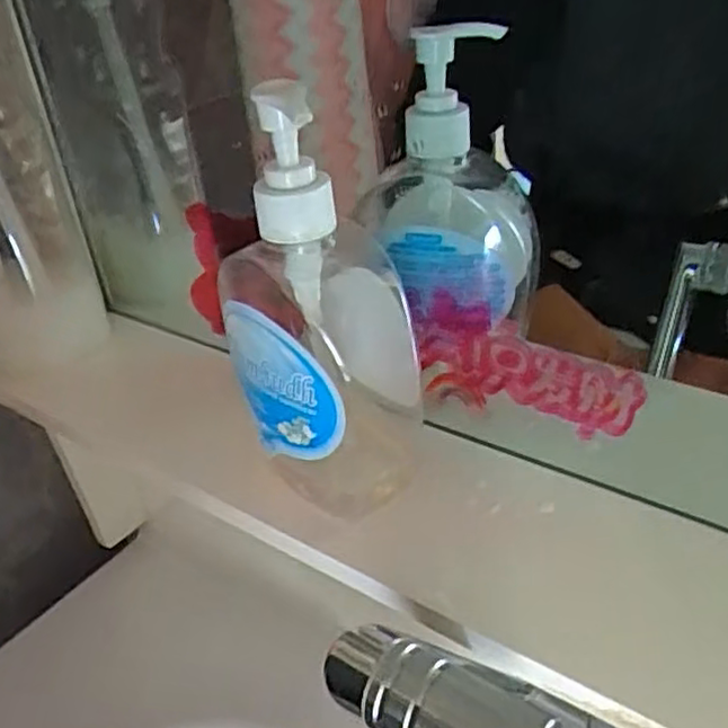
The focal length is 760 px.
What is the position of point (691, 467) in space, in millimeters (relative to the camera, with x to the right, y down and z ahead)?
(156, 49, 362)

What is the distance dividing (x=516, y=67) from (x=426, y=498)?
41.2cm

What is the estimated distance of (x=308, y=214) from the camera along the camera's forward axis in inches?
11.53

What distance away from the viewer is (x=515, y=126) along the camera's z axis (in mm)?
695

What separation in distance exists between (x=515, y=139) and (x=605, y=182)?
14.3 cm

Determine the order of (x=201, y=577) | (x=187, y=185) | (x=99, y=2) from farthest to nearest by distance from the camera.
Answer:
(x=201, y=577) > (x=187, y=185) > (x=99, y=2)

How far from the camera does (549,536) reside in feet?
1.11

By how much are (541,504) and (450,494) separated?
4.1 centimetres

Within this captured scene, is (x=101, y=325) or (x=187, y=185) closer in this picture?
(x=101, y=325)

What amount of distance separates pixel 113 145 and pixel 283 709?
16.36 inches

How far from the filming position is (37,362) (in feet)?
1.52

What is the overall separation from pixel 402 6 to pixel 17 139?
38.3 centimetres

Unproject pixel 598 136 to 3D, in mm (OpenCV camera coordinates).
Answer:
(228, -220, 740)

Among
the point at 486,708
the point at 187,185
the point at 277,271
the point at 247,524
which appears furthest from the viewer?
the point at 187,185

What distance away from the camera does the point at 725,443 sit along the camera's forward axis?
0.36 meters

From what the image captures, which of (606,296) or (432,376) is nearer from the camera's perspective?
(432,376)

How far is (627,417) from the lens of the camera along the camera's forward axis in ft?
1.05

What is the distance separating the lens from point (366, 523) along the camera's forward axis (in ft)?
1.11

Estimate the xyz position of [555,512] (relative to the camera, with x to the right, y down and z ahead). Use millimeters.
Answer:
(85, 66, 338)

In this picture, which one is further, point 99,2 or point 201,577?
point 201,577

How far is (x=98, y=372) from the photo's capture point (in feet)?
1.53

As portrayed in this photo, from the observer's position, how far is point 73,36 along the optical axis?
0.47 m

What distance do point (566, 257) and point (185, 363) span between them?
1.137 ft
